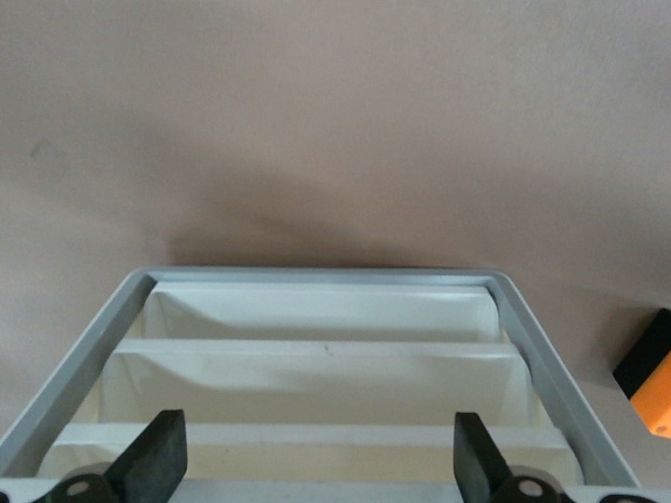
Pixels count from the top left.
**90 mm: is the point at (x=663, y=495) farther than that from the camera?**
Yes

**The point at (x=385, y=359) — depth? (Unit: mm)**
274 mm, roughly.

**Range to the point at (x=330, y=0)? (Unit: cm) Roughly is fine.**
Approximately 27 cm.

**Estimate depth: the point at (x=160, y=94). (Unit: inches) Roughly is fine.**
Looks like 12 in.

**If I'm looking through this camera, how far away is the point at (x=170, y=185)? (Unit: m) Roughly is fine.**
Somewhere near 0.33 m.

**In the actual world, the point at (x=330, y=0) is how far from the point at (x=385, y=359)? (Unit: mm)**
They're about 216 mm apart.

